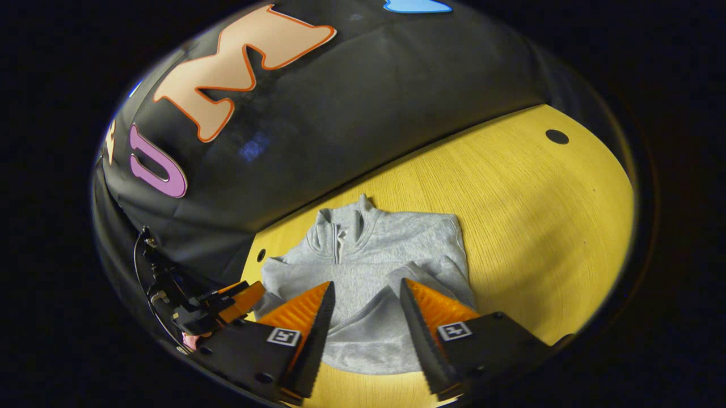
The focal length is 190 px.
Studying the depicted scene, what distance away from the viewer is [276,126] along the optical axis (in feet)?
1.05

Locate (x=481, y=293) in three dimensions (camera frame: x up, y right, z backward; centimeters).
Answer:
(-10.4, 12.8, -14.5)

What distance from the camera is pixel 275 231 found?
527mm

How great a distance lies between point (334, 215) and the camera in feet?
1.22

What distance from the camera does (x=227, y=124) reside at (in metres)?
0.29

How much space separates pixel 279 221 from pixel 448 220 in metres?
0.52

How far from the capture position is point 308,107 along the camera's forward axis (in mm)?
298

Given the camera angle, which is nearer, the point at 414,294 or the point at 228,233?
the point at 414,294

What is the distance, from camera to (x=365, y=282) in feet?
0.76

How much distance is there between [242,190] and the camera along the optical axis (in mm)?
435

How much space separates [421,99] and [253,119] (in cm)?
35.4

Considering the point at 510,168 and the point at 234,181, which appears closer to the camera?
the point at 510,168

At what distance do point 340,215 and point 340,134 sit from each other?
0.19 meters

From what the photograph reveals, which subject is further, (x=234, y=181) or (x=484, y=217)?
(x=234, y=181)

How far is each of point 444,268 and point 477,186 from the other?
0.15m

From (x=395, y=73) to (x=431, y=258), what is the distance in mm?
362

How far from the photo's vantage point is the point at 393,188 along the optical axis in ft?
1.10

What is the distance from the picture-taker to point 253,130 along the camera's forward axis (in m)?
0.32

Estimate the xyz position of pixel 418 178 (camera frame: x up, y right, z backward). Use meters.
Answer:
(0.062, 0.099, -0.312)

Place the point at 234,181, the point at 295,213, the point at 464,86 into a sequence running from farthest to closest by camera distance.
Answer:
the point at 295,213, the point at 234,181, the point at 464,86

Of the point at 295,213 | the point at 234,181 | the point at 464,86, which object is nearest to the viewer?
the point at 464,86

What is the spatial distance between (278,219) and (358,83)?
49.1 centimetres

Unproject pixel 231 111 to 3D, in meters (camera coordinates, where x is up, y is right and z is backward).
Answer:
(0.244, -0.290, -0.265)
